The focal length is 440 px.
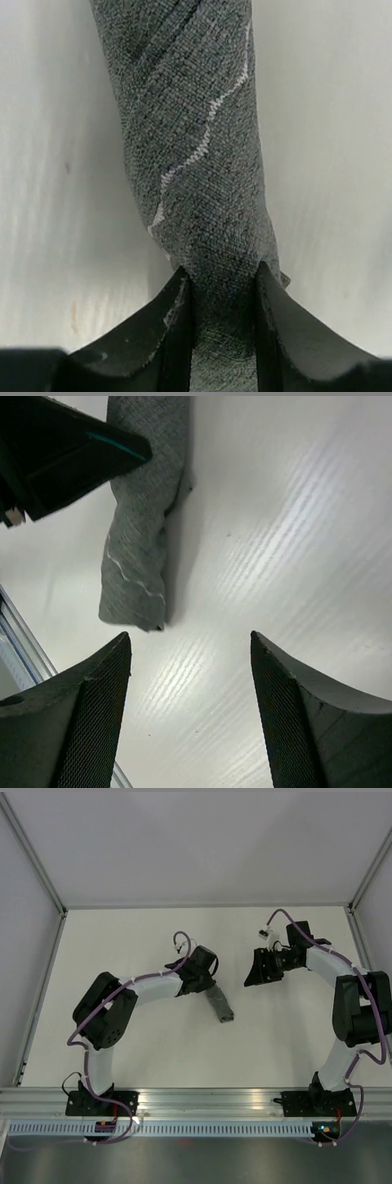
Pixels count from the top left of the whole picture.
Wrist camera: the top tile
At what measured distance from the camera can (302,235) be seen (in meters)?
0.188

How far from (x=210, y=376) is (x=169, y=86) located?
0.091 m

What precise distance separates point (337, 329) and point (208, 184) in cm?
12.5

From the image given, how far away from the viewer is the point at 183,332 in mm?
88

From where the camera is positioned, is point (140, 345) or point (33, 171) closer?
point (140, 345)

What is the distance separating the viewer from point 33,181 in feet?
0.482

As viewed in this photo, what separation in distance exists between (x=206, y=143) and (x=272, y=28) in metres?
0.067

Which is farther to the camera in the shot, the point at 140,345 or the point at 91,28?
the point at 91,28

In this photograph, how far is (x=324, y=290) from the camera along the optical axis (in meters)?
0.199

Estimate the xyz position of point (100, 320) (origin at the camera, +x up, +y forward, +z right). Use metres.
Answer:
(-0.046, 0.165, -0.035)

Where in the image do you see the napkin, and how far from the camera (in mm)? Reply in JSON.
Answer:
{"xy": [198, 108], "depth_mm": 119}

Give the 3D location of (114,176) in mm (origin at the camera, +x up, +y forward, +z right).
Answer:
(6, 155, -28)

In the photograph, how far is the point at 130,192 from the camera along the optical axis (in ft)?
0.519

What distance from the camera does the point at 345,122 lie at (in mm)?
182

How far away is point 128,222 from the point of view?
161mm

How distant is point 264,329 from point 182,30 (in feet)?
0.250

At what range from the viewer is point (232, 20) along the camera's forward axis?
11.6cm

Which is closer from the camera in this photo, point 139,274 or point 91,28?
point 91,28
